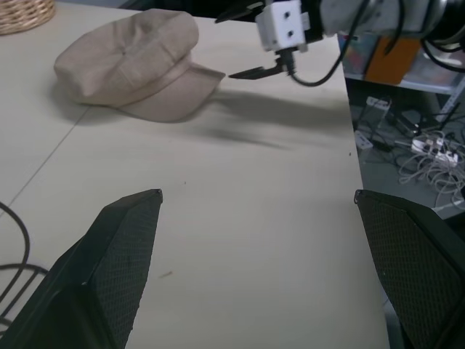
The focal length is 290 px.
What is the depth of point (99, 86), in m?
0.383
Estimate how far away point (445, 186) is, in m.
1.228
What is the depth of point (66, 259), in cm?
6.1
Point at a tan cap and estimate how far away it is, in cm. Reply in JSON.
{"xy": [131, 65], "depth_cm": 38.3}
